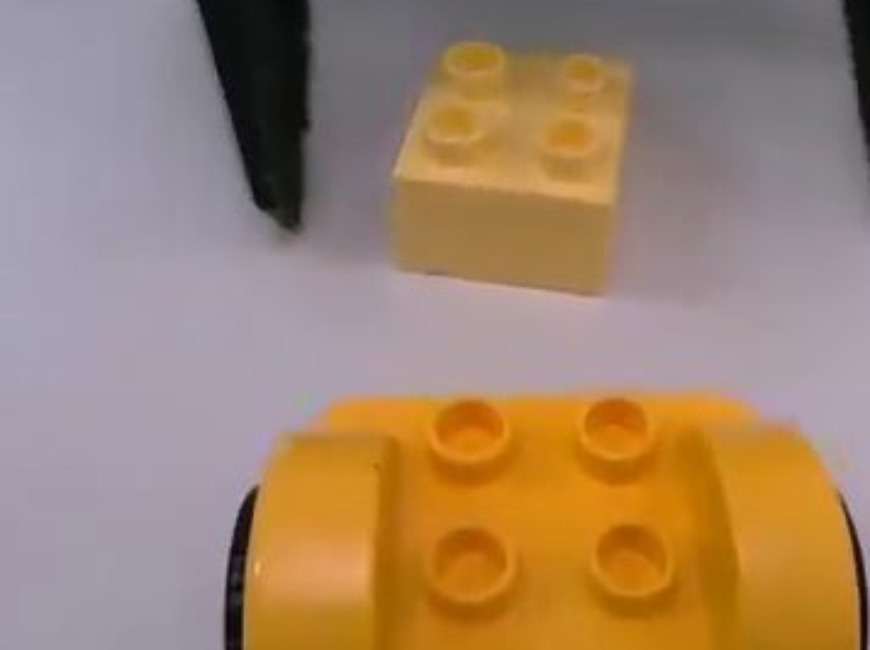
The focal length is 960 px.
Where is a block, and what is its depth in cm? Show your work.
Pixel: (512, 149)
Opposite edges: (495, 280), (523, 55)
Size in the image = sqrt((523 - 495)^2 + (280 - 55)^2) = 227 px
Actual size ≈ 3.6 cm
Distance = focal length * actual size / size in the image = 960 * 3.6 / 227 = 15.2 cm
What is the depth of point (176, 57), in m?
0.182
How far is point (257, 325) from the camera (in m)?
0.142
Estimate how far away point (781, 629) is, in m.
0.087
